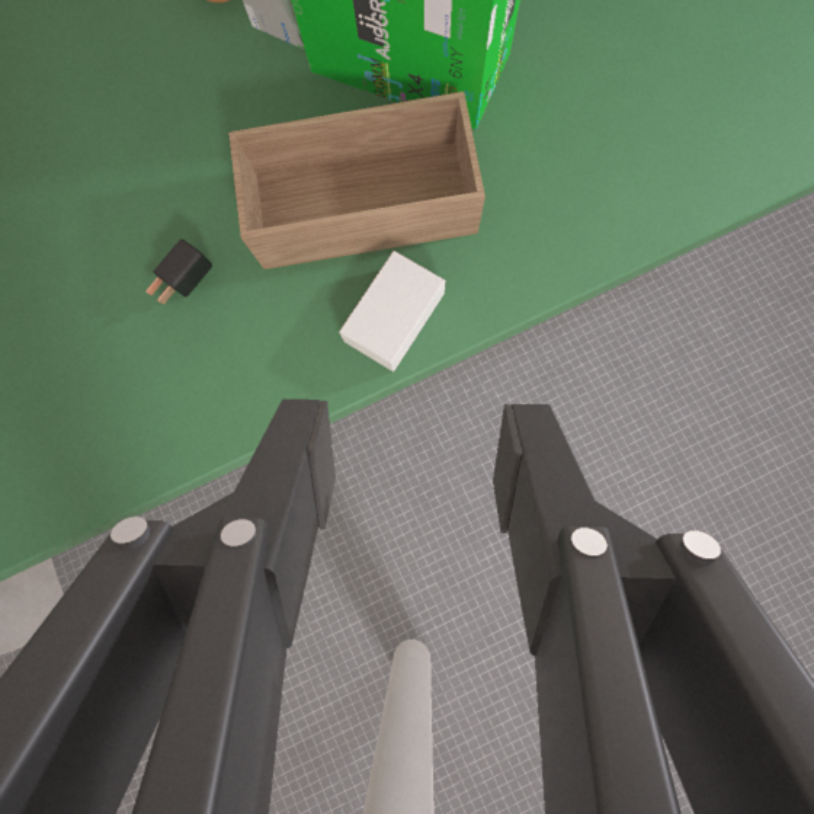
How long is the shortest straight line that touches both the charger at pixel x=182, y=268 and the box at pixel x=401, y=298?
around 5.2 inches

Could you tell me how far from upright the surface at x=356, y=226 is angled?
around 1 deg

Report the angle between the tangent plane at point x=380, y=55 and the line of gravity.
around 0 deg

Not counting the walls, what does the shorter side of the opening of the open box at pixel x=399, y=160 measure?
around 3.1 inches

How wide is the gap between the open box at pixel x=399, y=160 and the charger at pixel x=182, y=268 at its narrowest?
around 1.7 inches

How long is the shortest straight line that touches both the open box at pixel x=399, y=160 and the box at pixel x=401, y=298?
around 0.7 inches

